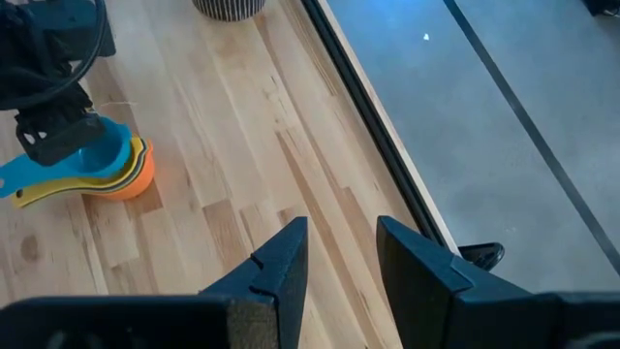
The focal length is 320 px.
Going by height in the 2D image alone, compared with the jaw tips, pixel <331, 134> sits higher.
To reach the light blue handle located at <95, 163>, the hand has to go left.
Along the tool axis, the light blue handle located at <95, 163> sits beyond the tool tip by 0.235 m.
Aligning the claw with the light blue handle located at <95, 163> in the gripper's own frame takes 0.258 m left and 0.053 m down.
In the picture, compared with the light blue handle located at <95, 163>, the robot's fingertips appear lower.
